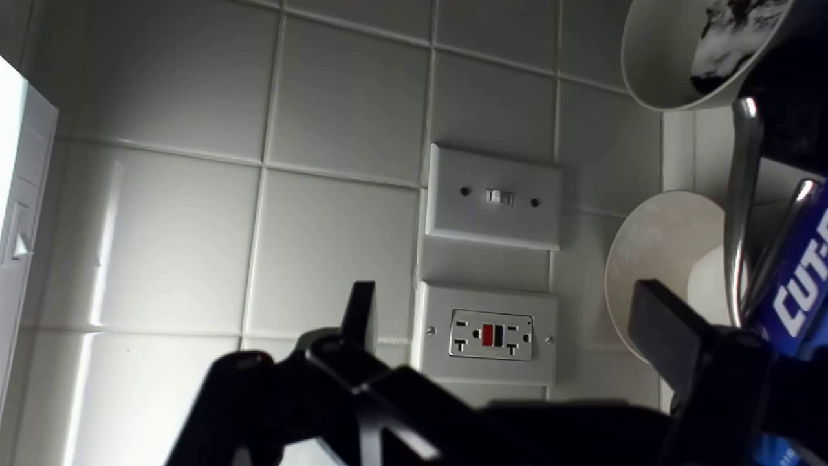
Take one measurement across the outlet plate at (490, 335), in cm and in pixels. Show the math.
True span: about 3.3 cm
Opposite edges: (489, 358), (492, 313)
Apparent span = sqrt((492 - 489)^2 + (358 - 313)^2) = 45 px
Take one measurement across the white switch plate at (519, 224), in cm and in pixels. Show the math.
True span: about 6.6 cm
Opposite edges: (489, 242), (499, 159)
Apparent span = sqrt((499 - 489)^2 + (242 - 159)^2) = 84 px
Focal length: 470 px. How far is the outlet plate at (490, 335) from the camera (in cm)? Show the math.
Distance = focal length * true span / apparent span = 470 * 3.3 / 45 = 34.5 cm
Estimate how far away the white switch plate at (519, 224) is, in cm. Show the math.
Distance = focal length * true span / apparent span = 470 * 6.6 / 84 = 36.9 cm
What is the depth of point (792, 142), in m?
0.257
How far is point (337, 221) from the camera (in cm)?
32.9
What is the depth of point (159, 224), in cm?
29.3
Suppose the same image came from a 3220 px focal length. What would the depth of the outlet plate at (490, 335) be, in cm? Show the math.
Distance = focal length * true span / apparent span = 3220 * 3.3 / 45 = 236.1 cm
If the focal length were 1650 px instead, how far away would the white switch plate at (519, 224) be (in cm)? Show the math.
Distance = focal length * true span / apparent span = 1650 * 6.6 / 84 = 129.6 cm
